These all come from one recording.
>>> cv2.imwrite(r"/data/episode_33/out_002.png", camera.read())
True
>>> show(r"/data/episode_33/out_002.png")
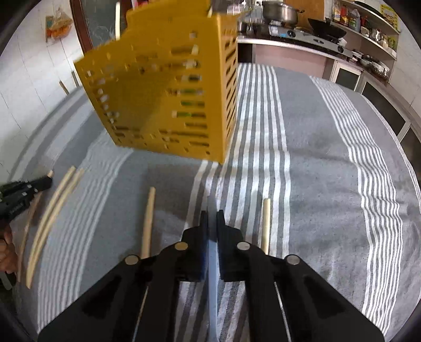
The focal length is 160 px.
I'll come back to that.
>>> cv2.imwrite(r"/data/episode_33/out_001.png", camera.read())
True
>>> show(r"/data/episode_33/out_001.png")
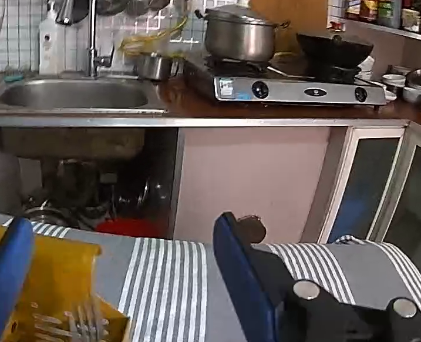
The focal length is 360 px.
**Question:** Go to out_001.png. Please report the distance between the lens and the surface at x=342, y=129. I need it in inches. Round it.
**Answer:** 46 inches

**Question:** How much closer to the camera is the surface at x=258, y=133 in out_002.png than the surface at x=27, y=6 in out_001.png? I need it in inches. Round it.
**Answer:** 39 inches

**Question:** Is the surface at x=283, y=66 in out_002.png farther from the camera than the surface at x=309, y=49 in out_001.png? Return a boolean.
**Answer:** False

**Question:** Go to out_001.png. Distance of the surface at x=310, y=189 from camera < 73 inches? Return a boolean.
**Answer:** True

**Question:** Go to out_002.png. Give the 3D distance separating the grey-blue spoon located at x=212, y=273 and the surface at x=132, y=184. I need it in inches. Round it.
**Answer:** 5 inches

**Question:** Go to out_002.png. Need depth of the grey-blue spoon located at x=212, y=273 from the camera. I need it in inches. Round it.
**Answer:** 4 inches

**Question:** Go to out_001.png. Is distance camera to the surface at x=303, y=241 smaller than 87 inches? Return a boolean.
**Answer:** True

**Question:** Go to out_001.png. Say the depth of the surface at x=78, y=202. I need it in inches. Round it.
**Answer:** 54 inches

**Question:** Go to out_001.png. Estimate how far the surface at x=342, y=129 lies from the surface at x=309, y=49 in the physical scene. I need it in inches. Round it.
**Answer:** 13 inches

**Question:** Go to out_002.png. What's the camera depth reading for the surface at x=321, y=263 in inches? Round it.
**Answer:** 4 inches

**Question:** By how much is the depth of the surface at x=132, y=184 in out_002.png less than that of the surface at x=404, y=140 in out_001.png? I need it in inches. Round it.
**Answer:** 44 inches

